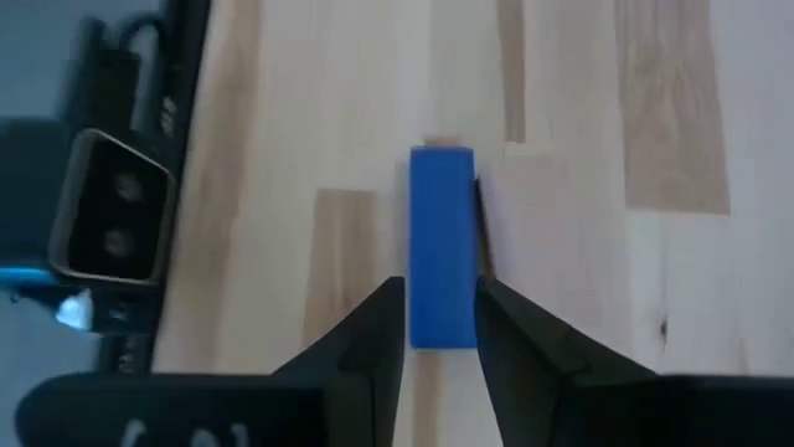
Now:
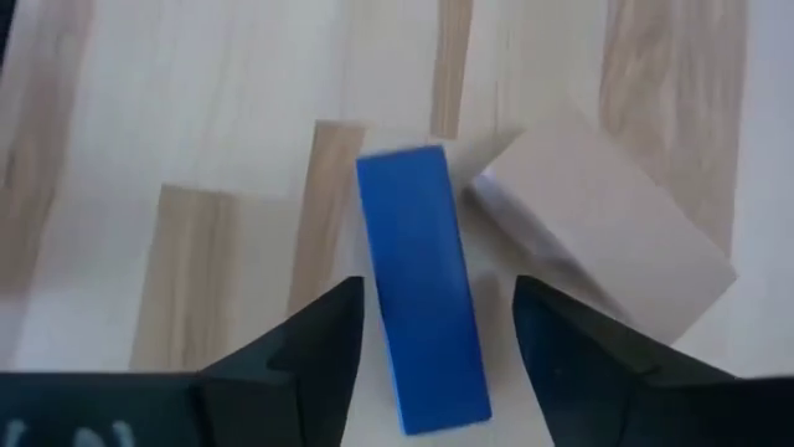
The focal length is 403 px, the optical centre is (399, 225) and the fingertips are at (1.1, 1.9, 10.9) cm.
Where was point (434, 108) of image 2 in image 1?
[506, 121]
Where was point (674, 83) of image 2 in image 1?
[670, 98]
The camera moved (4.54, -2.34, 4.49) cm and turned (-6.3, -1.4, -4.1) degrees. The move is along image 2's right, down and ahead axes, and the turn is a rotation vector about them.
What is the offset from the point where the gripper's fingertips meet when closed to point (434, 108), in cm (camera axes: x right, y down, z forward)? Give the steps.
Same point in image 1: (506, 121)
Lens distortion: small
Without the rotation = (506, 121) rotated by (6.3, 1.4, 4.1) degrees = (530, 80)
Disparity in x = 530 - 434 = 96 px
Pixels from centre = 530 - 399 = 131 px
Depth = (focal length * move right - pixels from centre * move ahead) / disparity = (403 * 4.54 - 131 * 4.49) / 96 = (1829.62 - 588.19) / 96 = 1241.43 / 96 = 12.9 cm
Right of the camera = (x - centre x) * depth / focal length = (434 - 399) * 12.9 / 403 = 1.1 cm
Down from the camera = (y - centre y) * depth / focal length = (108 - 225) * 12.9 / 403 = -3.7 cm
From the fingertips = (right, down, depth) - fingertips = (1.1, -3.7, 12.9) - (1.1, 1.9, 10.9) = (0.0, -5.6, 2.0) cm
Between the fingers? no
